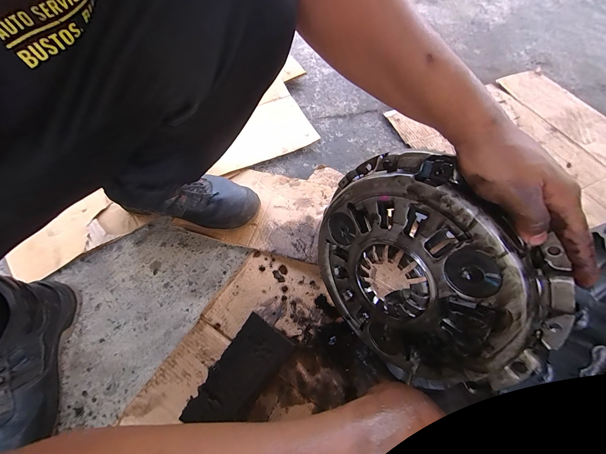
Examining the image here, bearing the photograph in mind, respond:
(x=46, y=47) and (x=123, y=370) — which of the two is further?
(x=123, y=370)

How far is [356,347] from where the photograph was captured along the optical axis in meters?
0.439

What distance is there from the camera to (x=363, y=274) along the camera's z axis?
0.360 metres

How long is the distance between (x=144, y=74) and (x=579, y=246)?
15.08 inches

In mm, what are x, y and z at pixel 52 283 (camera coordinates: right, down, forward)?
(-424, 97, 435)

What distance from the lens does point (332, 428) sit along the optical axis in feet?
0.542

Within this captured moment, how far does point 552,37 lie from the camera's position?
102.4cm

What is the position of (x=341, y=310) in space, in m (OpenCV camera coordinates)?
(0.065, 0.140, 0.426)

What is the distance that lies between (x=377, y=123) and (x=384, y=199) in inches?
20.18

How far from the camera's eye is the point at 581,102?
0.786m

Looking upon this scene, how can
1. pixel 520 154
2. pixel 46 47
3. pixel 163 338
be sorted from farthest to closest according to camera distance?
pixel 163 338 > pixel 520 154 > pixel 46 47

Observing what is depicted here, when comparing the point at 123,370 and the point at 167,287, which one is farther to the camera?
the point at 167,287

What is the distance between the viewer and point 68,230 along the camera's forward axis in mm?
527

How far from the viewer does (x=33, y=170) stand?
0.246 meters

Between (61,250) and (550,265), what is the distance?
75.9 centimetres

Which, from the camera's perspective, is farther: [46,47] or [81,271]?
[81,271]

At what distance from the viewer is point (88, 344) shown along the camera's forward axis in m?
0.434

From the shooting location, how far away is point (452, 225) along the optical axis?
258 mm

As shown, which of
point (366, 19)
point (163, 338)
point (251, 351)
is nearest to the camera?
point (366, 19)

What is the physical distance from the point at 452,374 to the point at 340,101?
2.403ft

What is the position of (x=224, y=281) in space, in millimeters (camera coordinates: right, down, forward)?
(-151, 106, 494)

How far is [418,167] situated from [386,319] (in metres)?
0.203
